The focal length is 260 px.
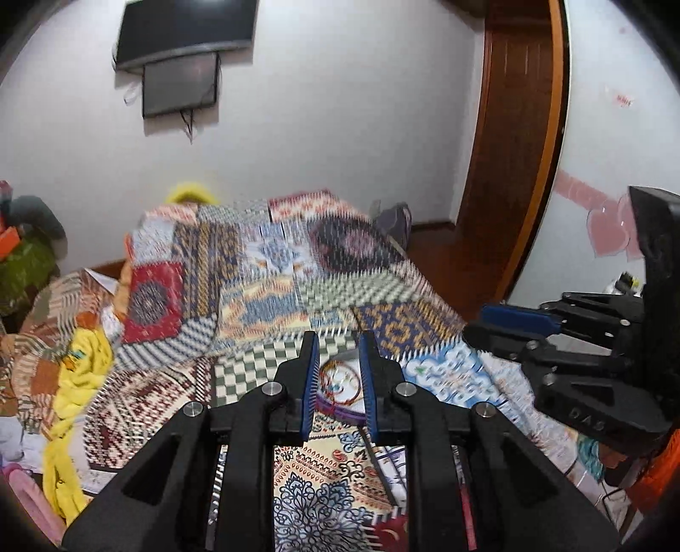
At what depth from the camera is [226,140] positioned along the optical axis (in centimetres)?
115.4

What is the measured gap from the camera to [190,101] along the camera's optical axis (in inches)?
35.08

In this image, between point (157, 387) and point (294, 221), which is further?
point (294, 221)

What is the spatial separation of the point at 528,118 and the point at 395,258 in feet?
5.305

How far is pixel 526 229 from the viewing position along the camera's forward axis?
97.4 centimetres

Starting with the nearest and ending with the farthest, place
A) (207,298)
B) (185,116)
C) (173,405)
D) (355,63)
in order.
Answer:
(173,405), (207,298), (185,116), (355,63)

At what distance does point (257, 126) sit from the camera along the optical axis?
118.6 cm

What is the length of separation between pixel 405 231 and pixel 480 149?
1.015m

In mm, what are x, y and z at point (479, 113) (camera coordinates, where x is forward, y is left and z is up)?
(1595, -1120, 1292)

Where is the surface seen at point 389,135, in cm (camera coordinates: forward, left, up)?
(154.5, -32.0, 91.7)

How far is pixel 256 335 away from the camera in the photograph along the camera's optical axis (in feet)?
1.256

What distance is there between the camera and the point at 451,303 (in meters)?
1.417

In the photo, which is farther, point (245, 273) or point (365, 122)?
point (365, 122)

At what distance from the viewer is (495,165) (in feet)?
5.319

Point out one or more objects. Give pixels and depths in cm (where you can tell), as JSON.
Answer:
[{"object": "heart-shaped purple tin", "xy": [340, 414], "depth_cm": 25.8}, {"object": "wooden door", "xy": [510, 169], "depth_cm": 150.0}, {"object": "patchwork bedspread", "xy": [264, 271], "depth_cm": 58.6}, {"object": "wall TV", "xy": [183, 46]}]

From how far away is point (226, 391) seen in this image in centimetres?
28.6

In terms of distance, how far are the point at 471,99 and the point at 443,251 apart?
1.330m

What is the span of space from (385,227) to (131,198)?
154.3 cm
